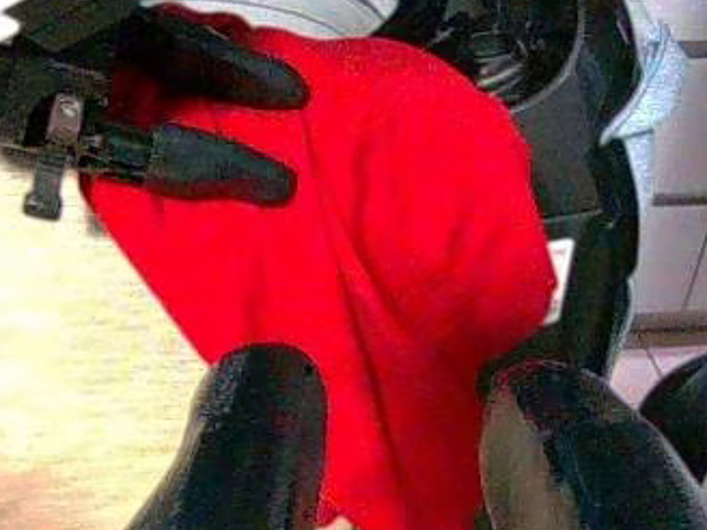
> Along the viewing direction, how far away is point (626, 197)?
339mm
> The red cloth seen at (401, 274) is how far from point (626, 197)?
97mm
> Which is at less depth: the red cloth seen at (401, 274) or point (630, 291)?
The red cloth seen at (401, 274)
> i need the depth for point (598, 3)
328mm
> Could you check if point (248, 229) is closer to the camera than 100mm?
No
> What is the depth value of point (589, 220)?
341mm
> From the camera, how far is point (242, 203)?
302mm
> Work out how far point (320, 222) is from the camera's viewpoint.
307mm
